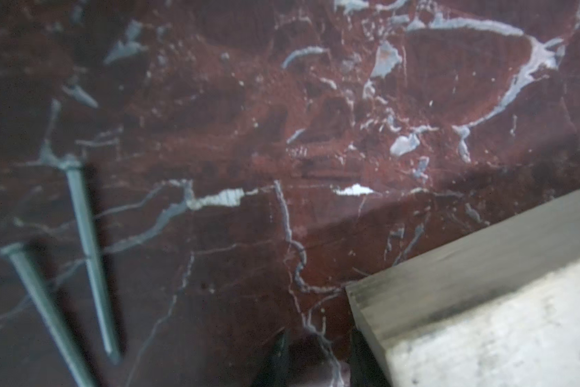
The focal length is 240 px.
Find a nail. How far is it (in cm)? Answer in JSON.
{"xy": [72, 167], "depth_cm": 8.0}
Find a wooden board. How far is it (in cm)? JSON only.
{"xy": [479, 321], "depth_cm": 6.5}
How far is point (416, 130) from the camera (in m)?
0.098
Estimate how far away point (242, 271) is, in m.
0.093
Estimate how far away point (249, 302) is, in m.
0.094
